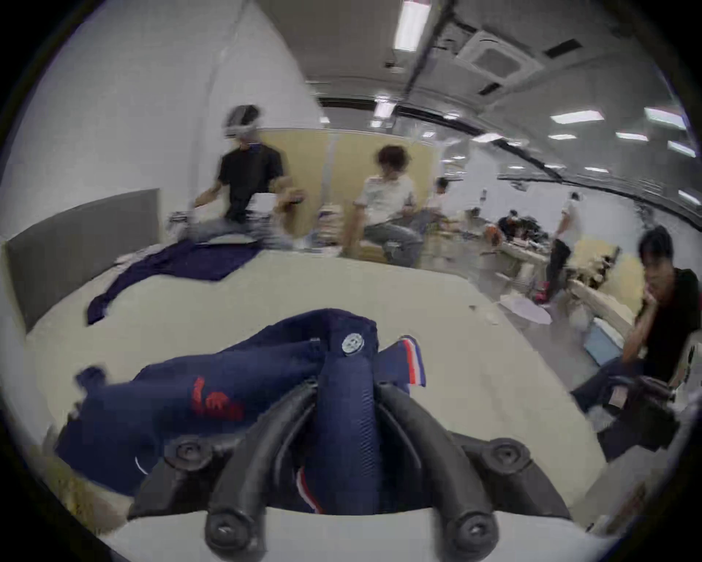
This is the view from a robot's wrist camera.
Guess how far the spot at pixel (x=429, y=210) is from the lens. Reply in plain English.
Relative to the camera, the spot at pixel (x=429, y=210) sits at a depth of 57.5 in.
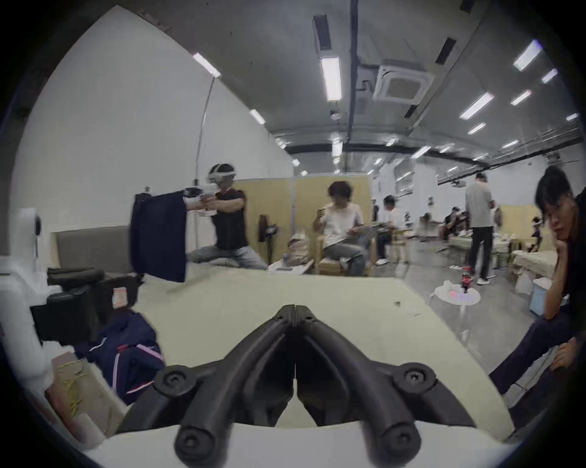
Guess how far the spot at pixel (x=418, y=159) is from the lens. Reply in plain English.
Relative to the camera, the spot at pixel (x=418, y=159) sits at a depth of 238.4 in.
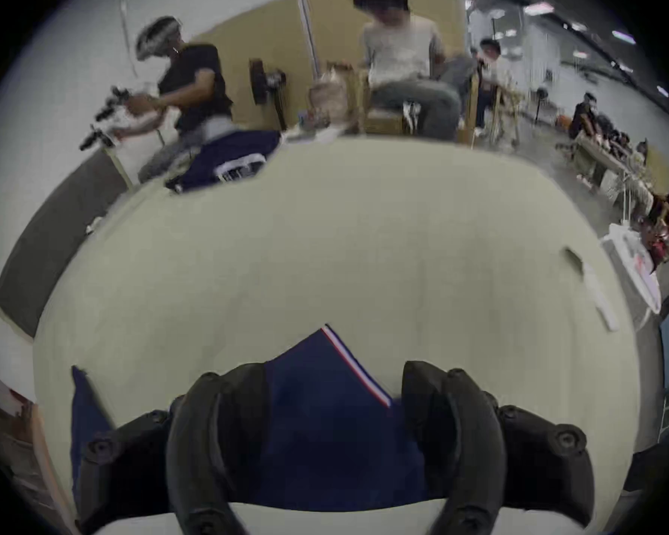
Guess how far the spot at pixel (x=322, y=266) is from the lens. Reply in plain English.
Relative to the camera, the spot at pixel (x=322, y=266) sits at a depth of 8.8 in.
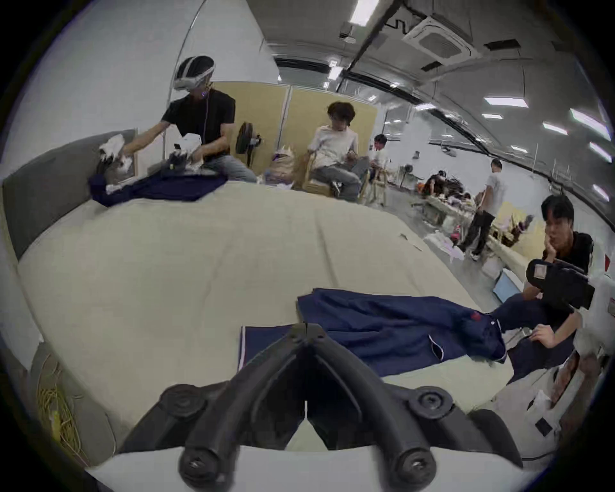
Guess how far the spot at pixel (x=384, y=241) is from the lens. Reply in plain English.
Relative to the camera, the spot at pixel (x=384, y=241) sits at a depth of 28.3 in.
